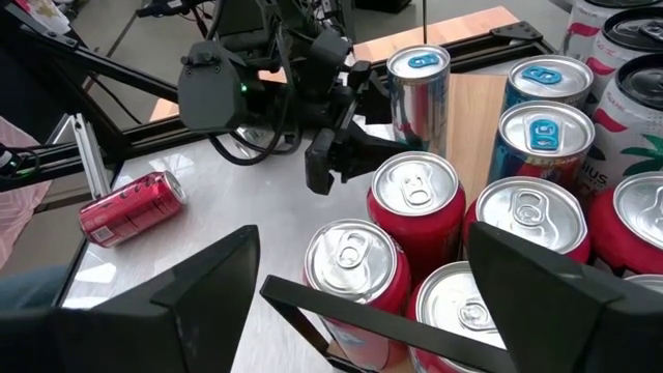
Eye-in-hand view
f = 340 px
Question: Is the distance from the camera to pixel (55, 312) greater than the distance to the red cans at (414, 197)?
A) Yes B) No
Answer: B

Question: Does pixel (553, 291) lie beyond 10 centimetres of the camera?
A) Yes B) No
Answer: B

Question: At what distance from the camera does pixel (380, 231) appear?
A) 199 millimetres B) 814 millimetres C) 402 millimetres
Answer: A

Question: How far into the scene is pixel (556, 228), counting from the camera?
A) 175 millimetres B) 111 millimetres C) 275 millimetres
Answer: A

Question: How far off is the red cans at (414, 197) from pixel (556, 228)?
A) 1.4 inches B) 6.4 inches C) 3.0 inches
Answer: C

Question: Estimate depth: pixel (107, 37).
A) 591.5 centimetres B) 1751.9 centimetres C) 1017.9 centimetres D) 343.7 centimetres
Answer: D

